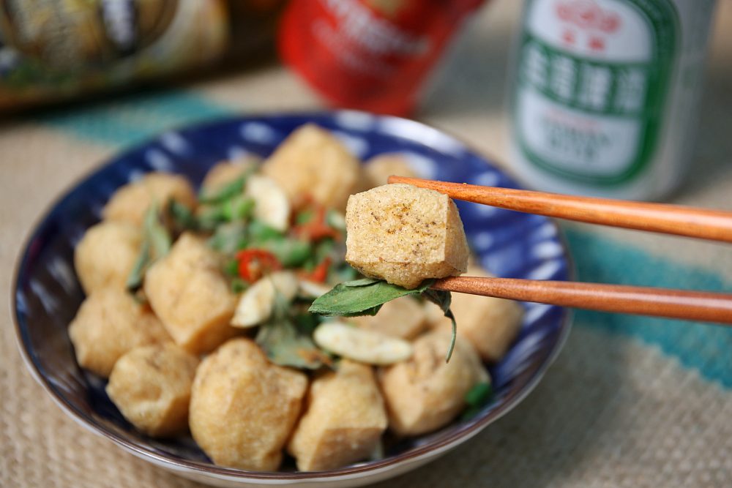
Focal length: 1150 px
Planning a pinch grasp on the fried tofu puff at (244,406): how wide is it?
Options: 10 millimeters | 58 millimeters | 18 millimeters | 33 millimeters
33 millimeters
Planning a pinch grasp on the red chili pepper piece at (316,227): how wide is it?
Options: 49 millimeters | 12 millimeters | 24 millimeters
12 millimeters
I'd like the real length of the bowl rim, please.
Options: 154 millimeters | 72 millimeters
154 millimeters
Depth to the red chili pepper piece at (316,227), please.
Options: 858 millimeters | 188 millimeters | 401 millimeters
401 millimeters
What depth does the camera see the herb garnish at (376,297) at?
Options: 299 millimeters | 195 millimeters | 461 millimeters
299 millimeters
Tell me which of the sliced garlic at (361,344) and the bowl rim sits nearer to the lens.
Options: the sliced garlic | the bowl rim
the bowl rim
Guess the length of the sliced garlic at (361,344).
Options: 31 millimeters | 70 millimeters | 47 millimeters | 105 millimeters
31 millimeters
